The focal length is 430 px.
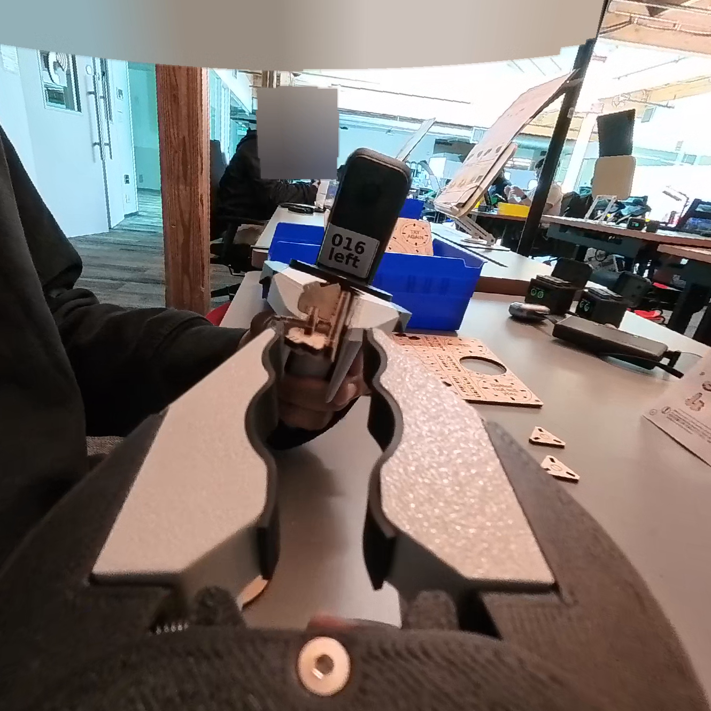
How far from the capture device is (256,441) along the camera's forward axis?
88mm

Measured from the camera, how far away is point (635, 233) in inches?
89.91

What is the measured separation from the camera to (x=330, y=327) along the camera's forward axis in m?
0.153

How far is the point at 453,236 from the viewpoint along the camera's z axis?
155.6cm

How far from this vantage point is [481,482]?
7.9cm

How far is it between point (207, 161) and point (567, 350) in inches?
70.67

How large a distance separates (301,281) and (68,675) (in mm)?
168

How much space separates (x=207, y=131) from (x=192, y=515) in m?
2.149

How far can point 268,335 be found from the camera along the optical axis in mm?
124

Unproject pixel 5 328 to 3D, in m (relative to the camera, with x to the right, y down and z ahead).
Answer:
(-0.187, -0.014, 0.218)

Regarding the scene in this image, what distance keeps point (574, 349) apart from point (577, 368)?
79 millimetres

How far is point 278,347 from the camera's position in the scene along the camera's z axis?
4.80 inches

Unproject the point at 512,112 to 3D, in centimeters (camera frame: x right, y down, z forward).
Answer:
(48.5, -75.8, 141.2)

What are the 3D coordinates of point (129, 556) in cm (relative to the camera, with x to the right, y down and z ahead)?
(-3.5, 3.1, 6.2)

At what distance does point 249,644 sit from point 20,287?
26.2 cm

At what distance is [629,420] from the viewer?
1.438 feet

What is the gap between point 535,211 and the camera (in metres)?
1.702
